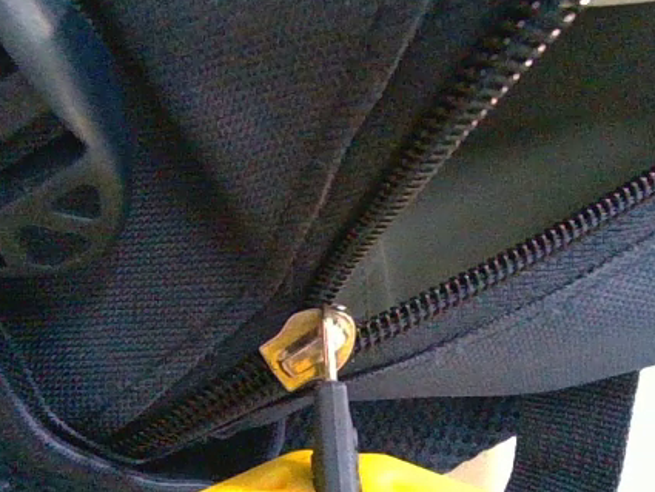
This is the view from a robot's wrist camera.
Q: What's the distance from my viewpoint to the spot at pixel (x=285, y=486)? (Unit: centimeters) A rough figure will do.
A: approx. 8 centimeters
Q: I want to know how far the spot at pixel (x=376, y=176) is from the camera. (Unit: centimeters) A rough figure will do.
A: approx. 8 centimeters
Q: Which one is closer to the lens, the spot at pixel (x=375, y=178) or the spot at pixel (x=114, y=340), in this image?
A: the spot at pixel (x=375, y=178)
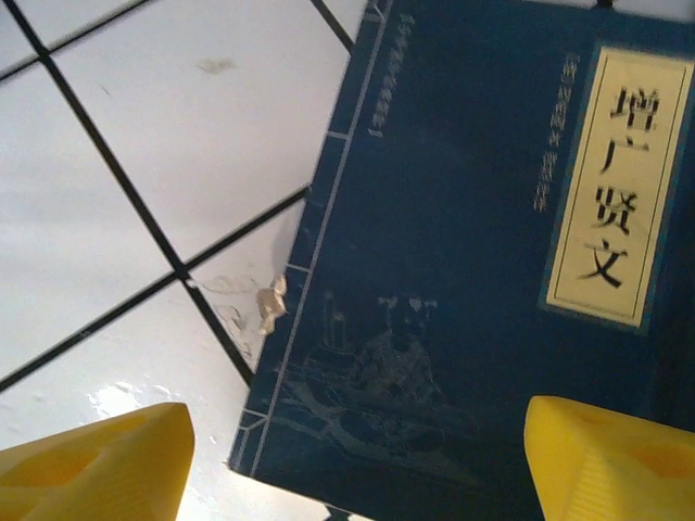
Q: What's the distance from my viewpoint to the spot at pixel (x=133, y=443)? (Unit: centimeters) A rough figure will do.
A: approx. 7 centimeters
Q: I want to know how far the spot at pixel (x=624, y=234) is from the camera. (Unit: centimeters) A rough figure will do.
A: approx. 14 centimeters
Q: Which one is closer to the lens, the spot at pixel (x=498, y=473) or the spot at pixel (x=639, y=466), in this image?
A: the spot at pixel (x=639, y=466)
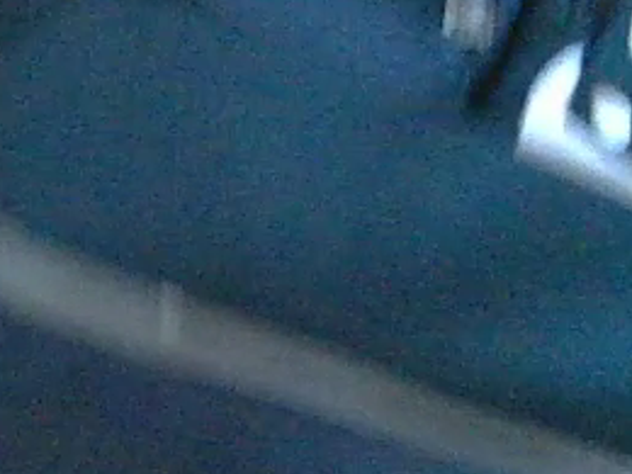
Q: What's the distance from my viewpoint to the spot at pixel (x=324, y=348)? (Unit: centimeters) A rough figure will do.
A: approx. 23 centimeters
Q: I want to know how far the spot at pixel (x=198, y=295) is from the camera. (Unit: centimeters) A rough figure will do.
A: approx. 22 centimeters
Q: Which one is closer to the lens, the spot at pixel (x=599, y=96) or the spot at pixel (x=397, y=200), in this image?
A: the spot at pixel (x=397, y=200)
